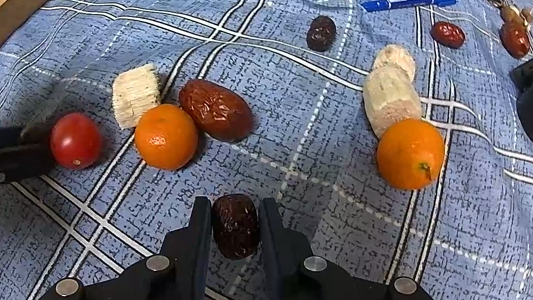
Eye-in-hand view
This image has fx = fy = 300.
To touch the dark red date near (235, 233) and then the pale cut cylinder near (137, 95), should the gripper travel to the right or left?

left

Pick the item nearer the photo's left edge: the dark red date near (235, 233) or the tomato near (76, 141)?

the tomato

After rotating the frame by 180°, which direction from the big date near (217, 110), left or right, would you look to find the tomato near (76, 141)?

right

